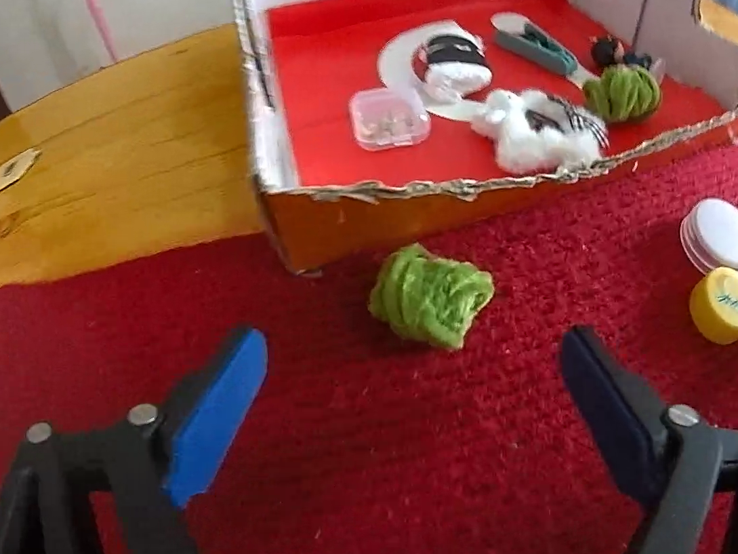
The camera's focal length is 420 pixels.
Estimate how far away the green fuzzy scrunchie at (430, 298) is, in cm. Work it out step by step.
Physical span ~ 2.6 cm
Edges: (412, 340), (446, 259)
Apparent span = sqrt((446 - 412)**2 + (340 - 259)**2) = 88 px
Depth = focal length * physical span / apparent span = 420 * 2.6 / 88 = 12.4 cm
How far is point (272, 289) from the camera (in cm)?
14.6
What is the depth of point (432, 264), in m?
0.12
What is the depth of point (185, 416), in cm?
6.7
